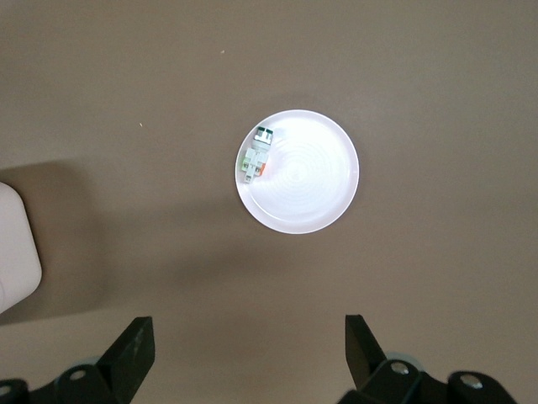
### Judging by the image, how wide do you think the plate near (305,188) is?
7.3 inches

